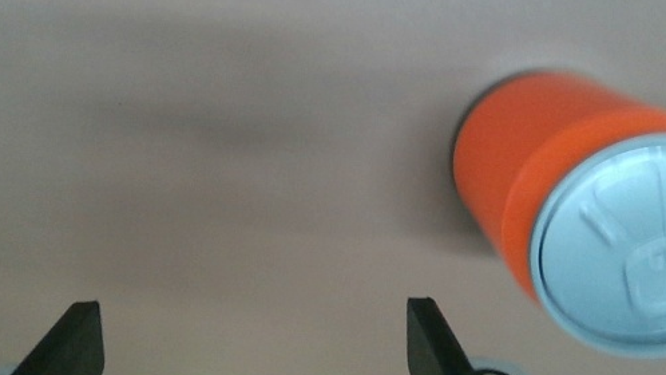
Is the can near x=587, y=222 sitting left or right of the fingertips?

right

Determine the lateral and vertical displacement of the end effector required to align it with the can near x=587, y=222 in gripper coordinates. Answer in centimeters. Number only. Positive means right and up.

[21.3, -3.2]

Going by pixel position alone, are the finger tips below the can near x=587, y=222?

yes

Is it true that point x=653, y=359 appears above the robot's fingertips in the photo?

no

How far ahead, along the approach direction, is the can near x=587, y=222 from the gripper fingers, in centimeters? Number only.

17.7

